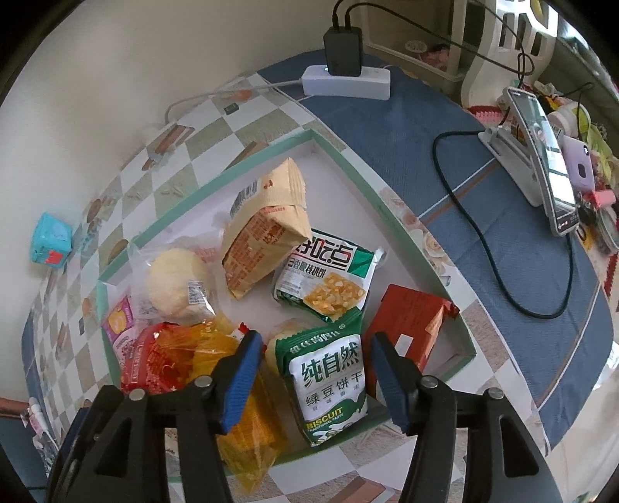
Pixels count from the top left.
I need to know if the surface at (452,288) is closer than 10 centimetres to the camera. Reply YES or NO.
NO
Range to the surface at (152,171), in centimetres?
26.4 centimetres
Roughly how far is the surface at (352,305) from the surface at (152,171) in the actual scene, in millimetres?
330 millimetres
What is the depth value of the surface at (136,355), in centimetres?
13.0 centimetres
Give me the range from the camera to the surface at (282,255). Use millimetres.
136 millimetres
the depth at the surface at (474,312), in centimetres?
15.2 centimetres
